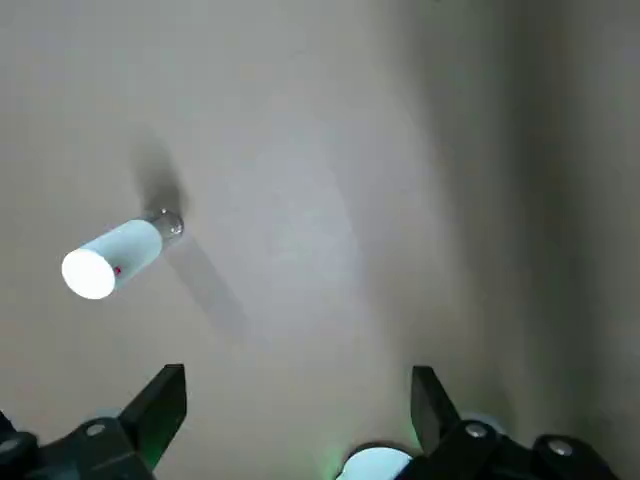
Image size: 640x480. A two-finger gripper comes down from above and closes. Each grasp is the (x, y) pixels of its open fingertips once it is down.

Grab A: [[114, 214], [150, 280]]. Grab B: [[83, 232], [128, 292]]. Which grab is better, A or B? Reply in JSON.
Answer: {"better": "B", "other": "slips"}

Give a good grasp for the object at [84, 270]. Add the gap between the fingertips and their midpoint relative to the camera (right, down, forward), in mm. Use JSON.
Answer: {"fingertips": [[81, 235], [127, 291]], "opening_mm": 80, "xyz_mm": [-248, 21, 441]}

